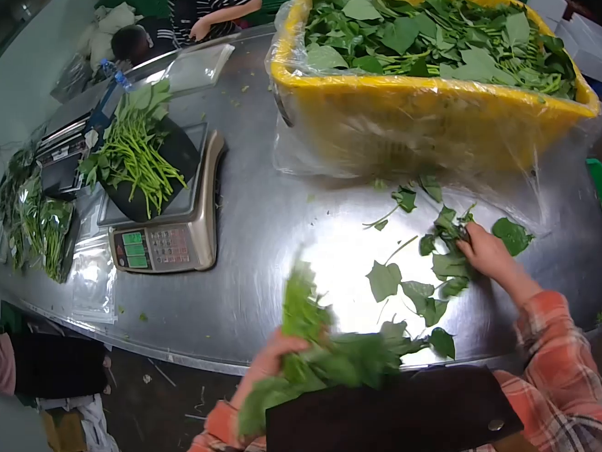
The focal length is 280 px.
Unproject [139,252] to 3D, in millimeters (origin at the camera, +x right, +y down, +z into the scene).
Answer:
(-401, 63, 614)

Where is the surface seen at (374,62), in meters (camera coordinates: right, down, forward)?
(0.106, -0.253, 0.373)

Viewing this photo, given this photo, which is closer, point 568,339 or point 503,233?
point 568,339

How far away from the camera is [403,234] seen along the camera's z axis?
559 mm

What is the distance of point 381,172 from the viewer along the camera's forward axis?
559mm

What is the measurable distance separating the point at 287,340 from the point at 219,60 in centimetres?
92.8

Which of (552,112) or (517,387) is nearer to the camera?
(517,387)

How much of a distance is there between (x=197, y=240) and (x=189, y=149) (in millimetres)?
202

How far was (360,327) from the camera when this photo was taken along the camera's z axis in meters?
0.501

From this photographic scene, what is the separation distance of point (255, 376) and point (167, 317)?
1.207 ft

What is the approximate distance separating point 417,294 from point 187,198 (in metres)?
0.500

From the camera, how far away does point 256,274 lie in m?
0.586

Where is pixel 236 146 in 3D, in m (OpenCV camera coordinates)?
(-0.173, -0.205, 0.707)

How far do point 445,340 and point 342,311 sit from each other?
8.29 inches

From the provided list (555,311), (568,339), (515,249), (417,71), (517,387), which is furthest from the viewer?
(515,249)

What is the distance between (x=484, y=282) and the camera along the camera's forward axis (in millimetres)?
473

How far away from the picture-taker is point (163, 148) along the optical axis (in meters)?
0.617

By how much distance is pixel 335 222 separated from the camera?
589mm

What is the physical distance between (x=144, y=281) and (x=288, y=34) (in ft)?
2.091

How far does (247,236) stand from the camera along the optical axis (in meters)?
0.617

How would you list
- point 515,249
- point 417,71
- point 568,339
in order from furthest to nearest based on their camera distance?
point 515,249
point 417,71
point 568,339

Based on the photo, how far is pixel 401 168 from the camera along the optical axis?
0.542 m
